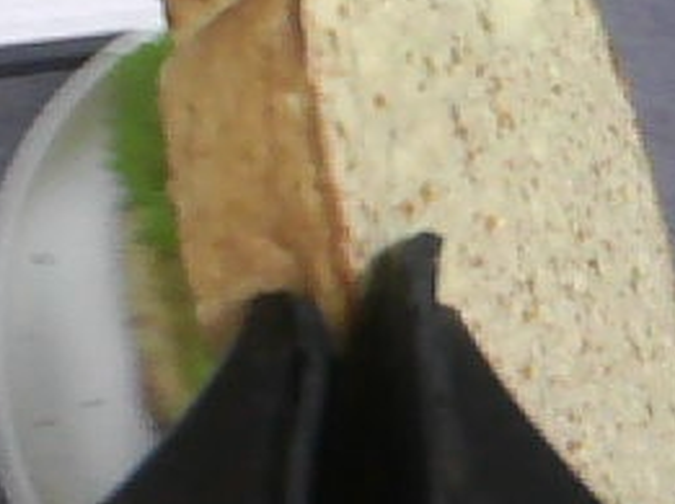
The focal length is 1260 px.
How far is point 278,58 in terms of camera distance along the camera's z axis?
0.122 m

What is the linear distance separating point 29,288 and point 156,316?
0.028 meters

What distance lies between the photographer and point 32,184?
28.4 cm

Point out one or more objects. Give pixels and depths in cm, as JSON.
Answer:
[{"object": "bread", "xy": [446, 55], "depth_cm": 14.7}]

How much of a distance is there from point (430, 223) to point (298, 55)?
0.085ft

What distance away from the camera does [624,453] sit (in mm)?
177

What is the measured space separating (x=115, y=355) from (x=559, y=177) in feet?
0.477

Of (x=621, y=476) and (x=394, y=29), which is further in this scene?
(x=621, y=476)

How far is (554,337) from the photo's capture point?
162 millimetres

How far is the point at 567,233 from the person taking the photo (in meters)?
0.171

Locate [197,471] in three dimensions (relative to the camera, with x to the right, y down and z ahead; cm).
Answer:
(-0.9, 1.4, 8.7)

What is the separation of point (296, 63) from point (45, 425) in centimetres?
16.7

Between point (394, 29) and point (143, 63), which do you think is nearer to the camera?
point (394, 29)

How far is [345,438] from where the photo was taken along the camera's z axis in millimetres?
118

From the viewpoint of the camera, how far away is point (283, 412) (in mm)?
97

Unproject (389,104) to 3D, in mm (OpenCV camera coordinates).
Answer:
(5, -16, 134)

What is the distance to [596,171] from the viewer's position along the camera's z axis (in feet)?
0.603

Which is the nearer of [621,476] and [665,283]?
[621,476]
